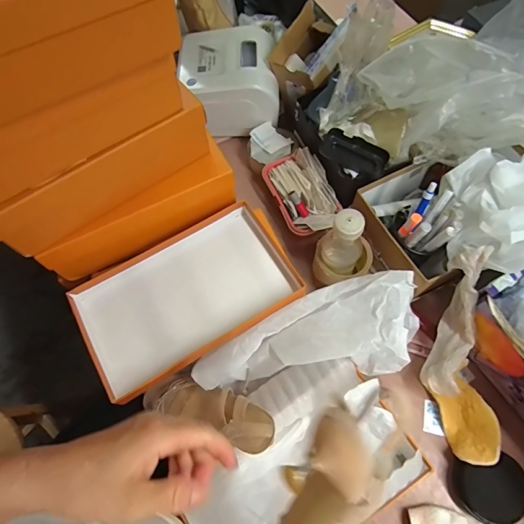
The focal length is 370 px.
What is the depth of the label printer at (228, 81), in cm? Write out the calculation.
Endpoints: (230, 27), (229, 136)
Actual span ≈ 22.2 cm
Apparent span = √((230 − 229)² + (136 − 27)²) = 109 px
Depth = focal length × actual span / apparent span = 370 × 22.2 / 109 = 75.4 cm
